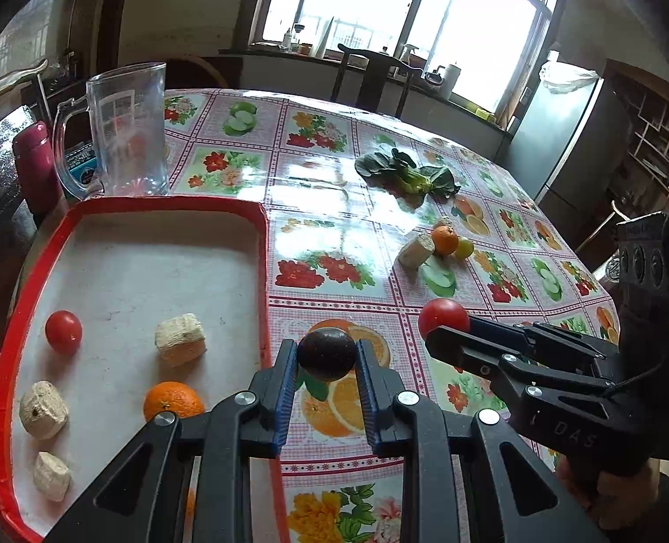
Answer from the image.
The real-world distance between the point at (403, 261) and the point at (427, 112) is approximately 59.7 inches.
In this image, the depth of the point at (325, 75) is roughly 47.0 inches.
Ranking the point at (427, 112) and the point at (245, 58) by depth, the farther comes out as the point at (427, 112).
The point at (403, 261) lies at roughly 10.7 inches from the camera.
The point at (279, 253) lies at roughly 9.4 inches from the camera.
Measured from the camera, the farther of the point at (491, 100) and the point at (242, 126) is the point at (491, 100).
